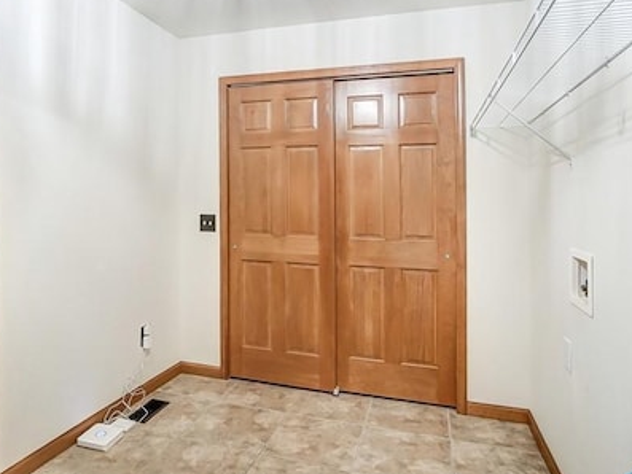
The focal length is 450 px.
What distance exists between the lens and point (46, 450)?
221 cm

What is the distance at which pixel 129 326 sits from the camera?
9.20 ft

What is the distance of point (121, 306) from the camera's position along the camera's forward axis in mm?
2716

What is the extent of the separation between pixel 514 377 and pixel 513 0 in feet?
7.46

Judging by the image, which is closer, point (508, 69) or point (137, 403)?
point (508, 69)

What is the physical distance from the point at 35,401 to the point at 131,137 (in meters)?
1.56

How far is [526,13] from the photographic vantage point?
2.60 m

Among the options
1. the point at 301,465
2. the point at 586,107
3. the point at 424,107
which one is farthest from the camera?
the point at 424,107

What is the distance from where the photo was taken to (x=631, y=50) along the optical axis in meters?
1.36

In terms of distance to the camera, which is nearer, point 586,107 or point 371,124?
point 586,107

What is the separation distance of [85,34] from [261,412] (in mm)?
2458

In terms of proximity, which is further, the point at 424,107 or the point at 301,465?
the point at 424,107

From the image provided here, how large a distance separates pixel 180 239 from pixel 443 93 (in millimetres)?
2113

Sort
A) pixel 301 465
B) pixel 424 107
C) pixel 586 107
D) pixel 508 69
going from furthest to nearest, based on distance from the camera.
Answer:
pixel 424 107 → pixel 301 465 → pixel 586 107 → pixel 508 69

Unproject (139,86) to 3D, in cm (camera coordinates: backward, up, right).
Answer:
(-278, 99, -117)

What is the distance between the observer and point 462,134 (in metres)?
2.79

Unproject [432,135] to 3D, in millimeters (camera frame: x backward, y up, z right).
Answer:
(-2852, 651, 727)

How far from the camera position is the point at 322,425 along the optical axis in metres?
2.73

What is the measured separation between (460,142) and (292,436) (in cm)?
200

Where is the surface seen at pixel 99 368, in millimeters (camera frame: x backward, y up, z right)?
(-2554, -749, -1254)

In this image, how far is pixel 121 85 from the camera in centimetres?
262

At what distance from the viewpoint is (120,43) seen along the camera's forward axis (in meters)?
2.58

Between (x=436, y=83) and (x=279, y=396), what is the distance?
229cm
